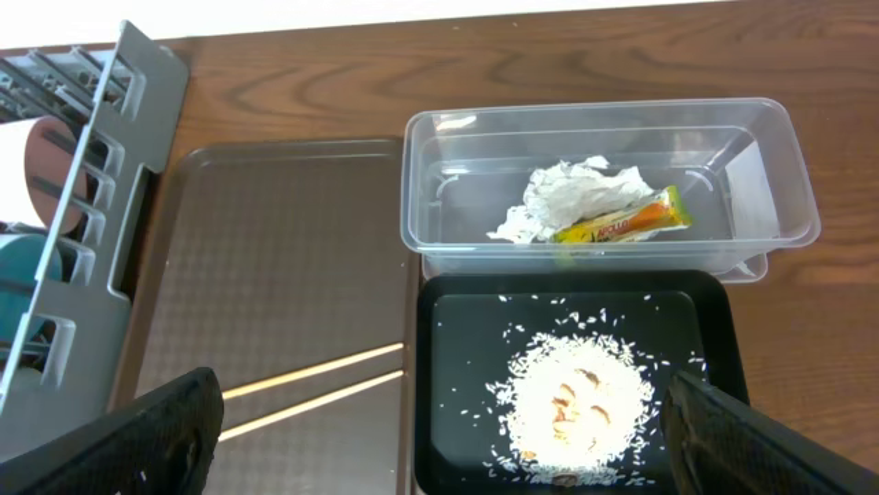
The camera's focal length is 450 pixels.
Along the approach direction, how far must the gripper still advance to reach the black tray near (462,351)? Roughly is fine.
Along the tool axis, the black tray sits beyond the tool tip by 271 mm.
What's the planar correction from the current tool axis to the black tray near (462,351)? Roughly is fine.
Aligning the claw with the black tray near (462,351) in gripper coordinates takes 23 mm right and 195 mm down.
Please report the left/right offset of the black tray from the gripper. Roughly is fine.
In the left-right direction, the black tray is displaced from the claw by 23 mm right.
